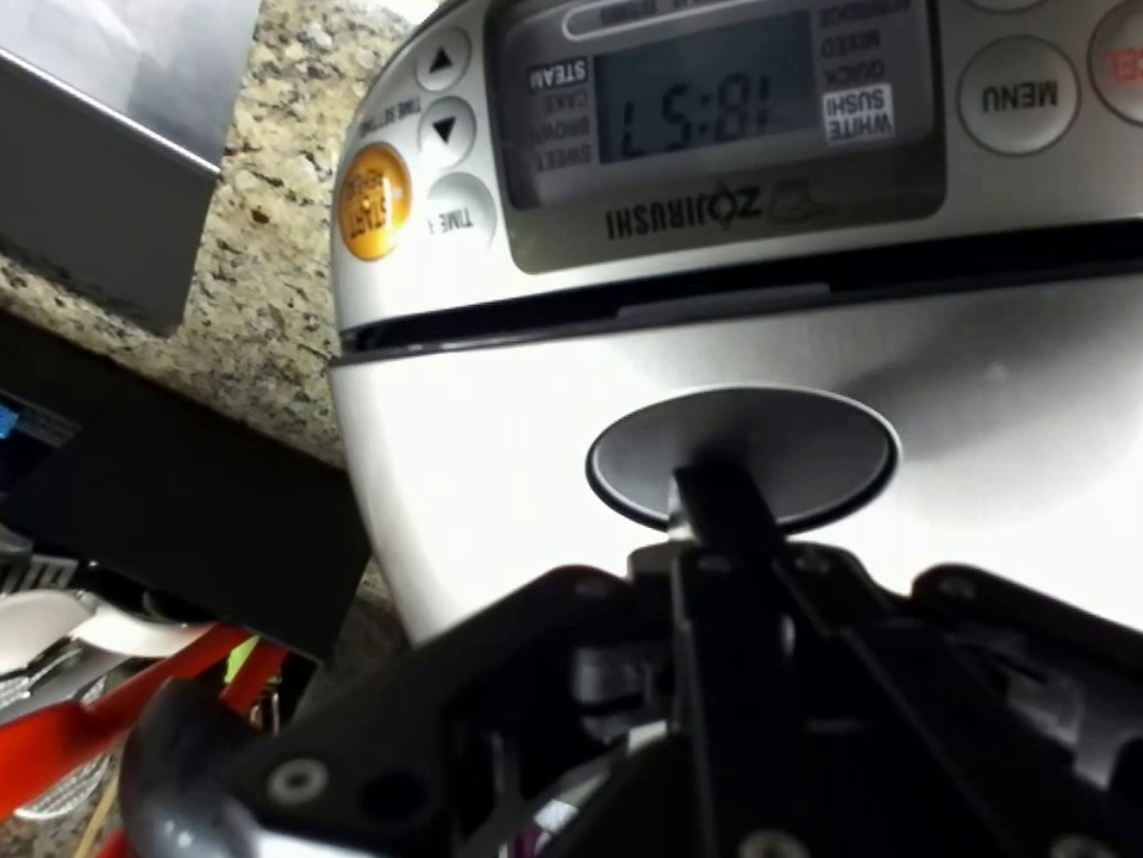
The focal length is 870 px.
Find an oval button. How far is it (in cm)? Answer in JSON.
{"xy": [378, 182], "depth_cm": 19.4}
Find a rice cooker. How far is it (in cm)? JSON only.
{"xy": [848, 242], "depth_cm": 16.0}
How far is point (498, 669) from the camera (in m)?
0.102
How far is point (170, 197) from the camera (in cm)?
40.7
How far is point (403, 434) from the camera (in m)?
0.199
